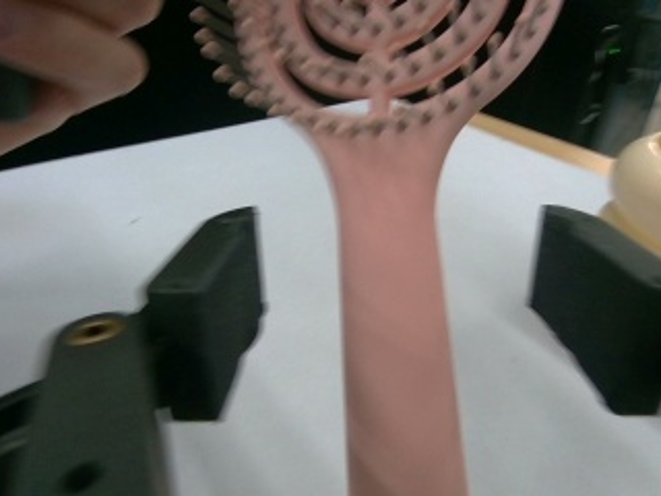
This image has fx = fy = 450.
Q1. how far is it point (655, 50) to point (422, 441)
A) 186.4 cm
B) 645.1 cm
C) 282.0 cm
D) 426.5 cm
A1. A)

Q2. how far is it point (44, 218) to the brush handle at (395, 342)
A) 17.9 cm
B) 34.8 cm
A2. B)

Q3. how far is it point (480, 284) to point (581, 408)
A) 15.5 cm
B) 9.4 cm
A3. B)

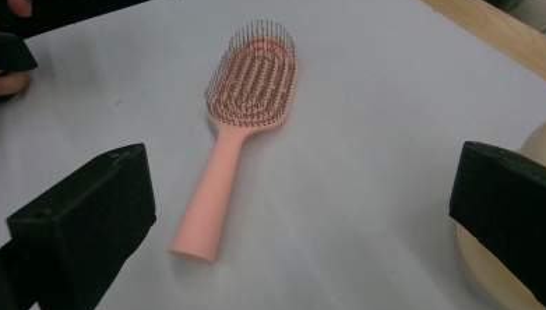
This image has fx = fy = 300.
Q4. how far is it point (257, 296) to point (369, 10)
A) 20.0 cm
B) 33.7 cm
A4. B)

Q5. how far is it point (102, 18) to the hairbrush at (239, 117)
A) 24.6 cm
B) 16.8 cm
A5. A)

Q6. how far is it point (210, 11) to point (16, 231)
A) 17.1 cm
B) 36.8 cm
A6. B)

